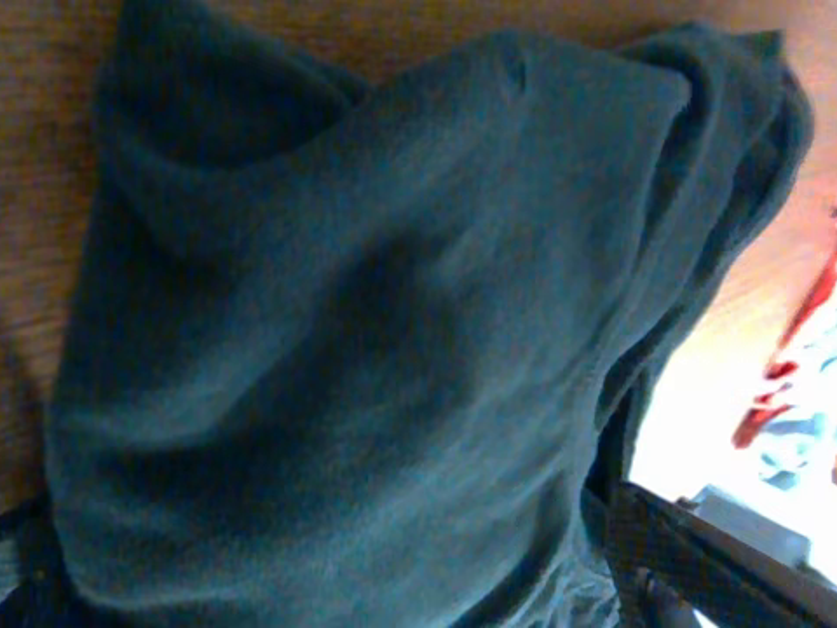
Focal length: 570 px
1. to reach the navy cloth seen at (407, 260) do the jaws go right?
Yep
2. Am I supposed to move up or down in my camera frame to point at the navy cloth?
Up
3. Find the depth of the navy cloth. A rough figure will do.
Around 4 inches
